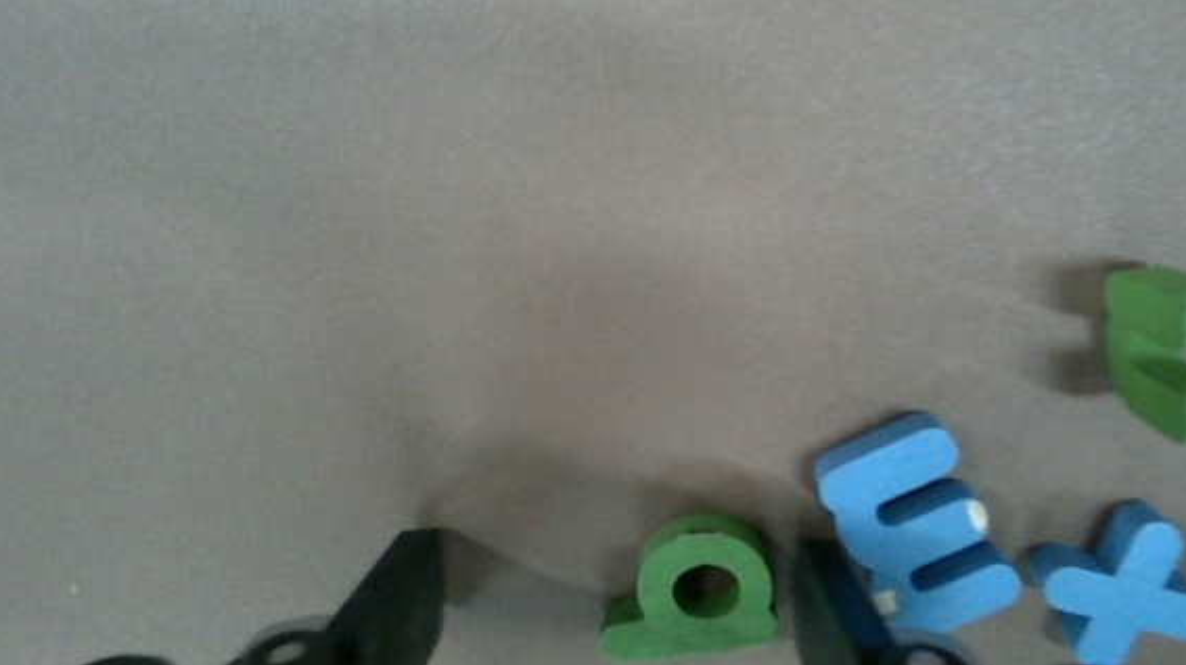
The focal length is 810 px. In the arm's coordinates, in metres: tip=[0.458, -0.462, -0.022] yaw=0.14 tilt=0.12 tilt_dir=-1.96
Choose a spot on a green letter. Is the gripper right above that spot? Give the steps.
Green letter: at (697, 586)
Going straight down, the gripper lands at: (616, 595)
Error right in the image ≈ 0.018 m
Error up in the image ≈ 0.011 m
Image right, in the arm's axes = (cos(yaw), sin(yaw)) = (cos(0.14), sin(0.14)) = (0.990, 0.140)
Image up, in the arm's axes = (-sin(yaw), cos(yaw)) = (-0.140, 0.990)
Move = error right × image right + error up × image up = 0.018 × (0.990, 0.140) + 0.011 × (-0.140, 0.990) = (0.016, 0.013) m
New position = tip + move = (0.458, -0.462) + (0.016, 0.013) = (0.474, -0.449) m
Distance to move = √(0.016² + 0.013²) = 0.021 m
Lined up (within 0.02 m)? 0.021 ≥ 0.02, so no
